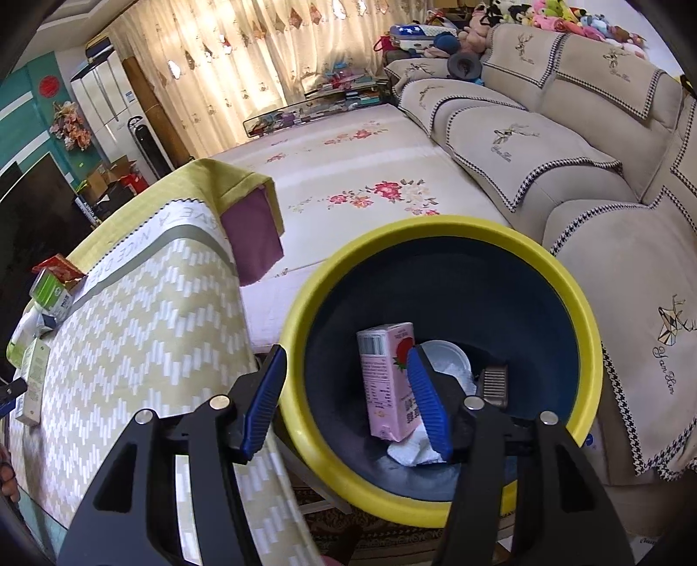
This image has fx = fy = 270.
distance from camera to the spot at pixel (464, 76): 126 cm.
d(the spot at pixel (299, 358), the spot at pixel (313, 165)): 141 cm.
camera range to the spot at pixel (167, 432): 6 cm.
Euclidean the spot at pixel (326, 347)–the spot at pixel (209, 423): 16 cm.
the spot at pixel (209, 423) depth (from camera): 6 cm.
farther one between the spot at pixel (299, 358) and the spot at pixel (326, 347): The spot at pixel (326, 347).
